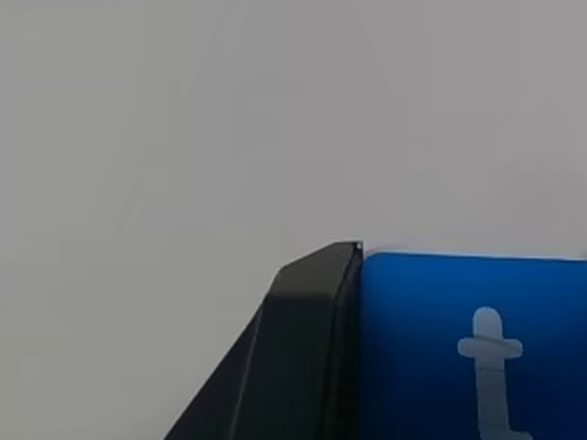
Prompt: Tell me which of the surface at (309, 422) and the surface at (426, 295) is more distant from the lens. Answer in a sentence.
Response: In terms of distance to the camera, between the surface at (309, 422) and the surface at (426, 295) the larger belongs to the surface at (426, 295).

Prompt: Determine the distance from the surface at (499, 317) to the surface at (309, 422). Answer in a sentence.
Response: The 3D distance between the surface at (499, 317) and the surface at (309, 422) comes to 3.4 cm.

Prompt: In the actual world, the surface at (428, 277) is how far from the surface at (337, 436)? Answer in a sentence.
Response: The distance of the surface at (428, 277) from the surface at (337, 436) is about 2.9 cm.

